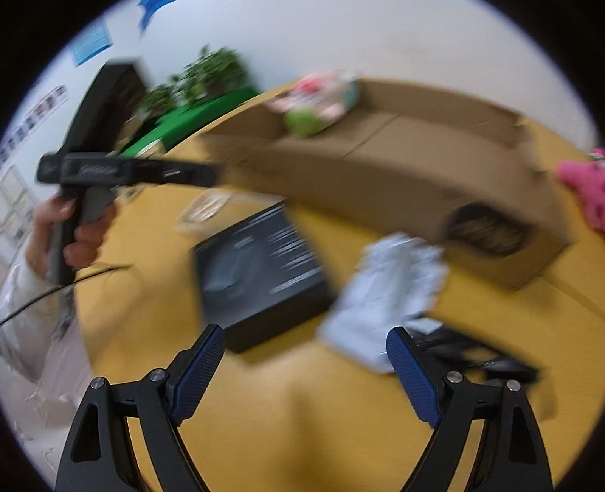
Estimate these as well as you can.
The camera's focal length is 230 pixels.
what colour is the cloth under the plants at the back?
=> it's green.
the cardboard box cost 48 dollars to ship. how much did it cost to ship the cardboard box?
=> 48 dollars
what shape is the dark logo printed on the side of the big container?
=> roughly oval
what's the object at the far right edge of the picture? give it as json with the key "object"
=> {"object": "pink plush toy"}
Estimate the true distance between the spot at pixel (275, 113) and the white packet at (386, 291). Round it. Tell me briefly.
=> About 37 cm.
